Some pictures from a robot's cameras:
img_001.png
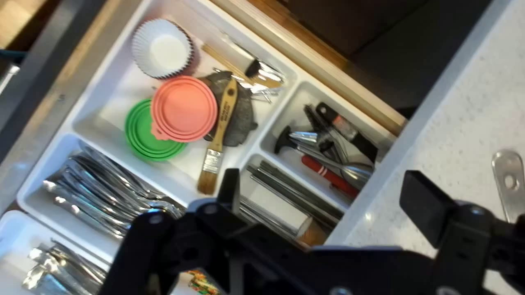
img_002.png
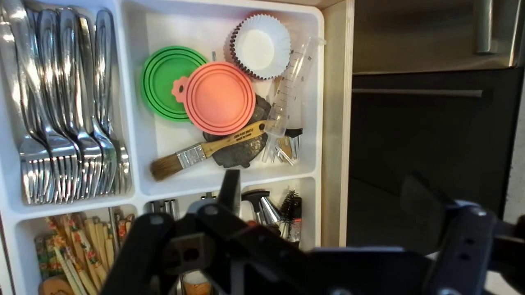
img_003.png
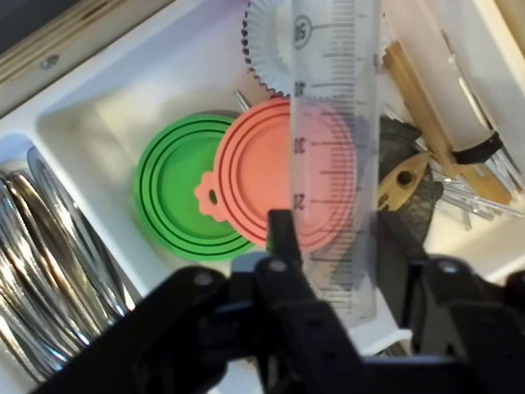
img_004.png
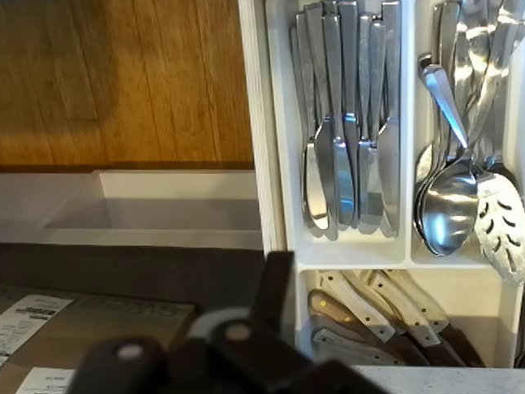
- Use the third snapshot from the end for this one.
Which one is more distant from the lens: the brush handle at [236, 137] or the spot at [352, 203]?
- the spot at [352, 203]
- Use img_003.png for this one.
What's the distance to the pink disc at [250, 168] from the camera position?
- 0.303 m
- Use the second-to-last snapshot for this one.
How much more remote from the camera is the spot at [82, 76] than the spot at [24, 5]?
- 0.070 m
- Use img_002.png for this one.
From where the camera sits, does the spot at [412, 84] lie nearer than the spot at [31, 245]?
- nope
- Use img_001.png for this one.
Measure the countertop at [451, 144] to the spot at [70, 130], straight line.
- 0.450 m
